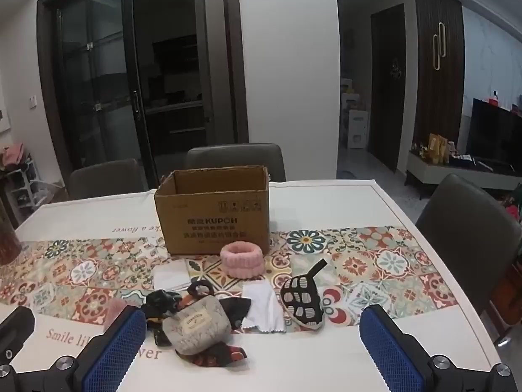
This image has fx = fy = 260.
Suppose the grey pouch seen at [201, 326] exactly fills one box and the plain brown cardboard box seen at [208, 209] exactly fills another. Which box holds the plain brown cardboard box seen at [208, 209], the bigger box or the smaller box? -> the bigger box
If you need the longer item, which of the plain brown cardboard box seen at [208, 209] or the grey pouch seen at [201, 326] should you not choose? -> the grey pouch
